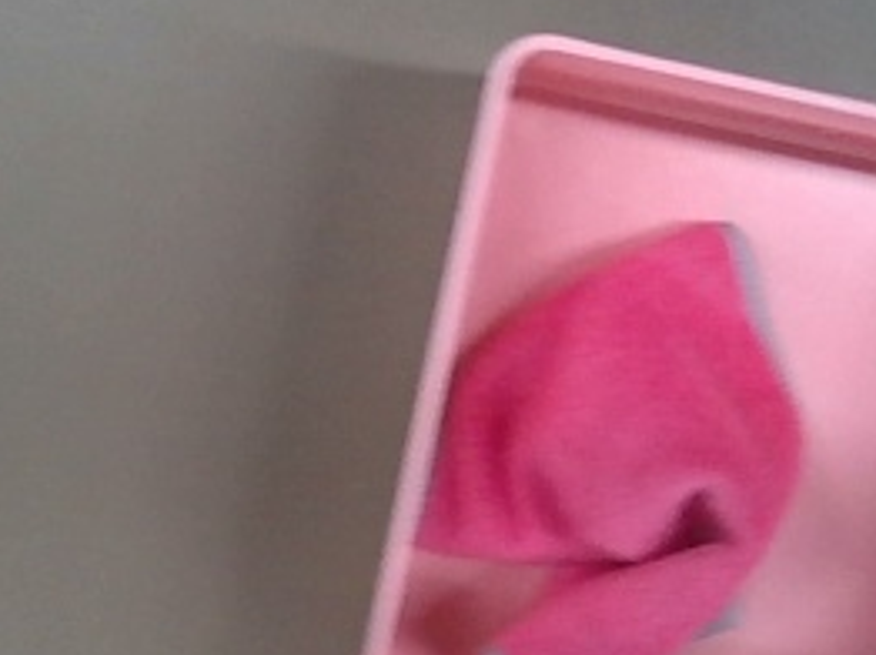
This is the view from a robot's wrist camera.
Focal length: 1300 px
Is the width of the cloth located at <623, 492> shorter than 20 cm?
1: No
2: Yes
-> 2
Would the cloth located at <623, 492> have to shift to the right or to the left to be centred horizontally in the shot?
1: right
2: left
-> 2
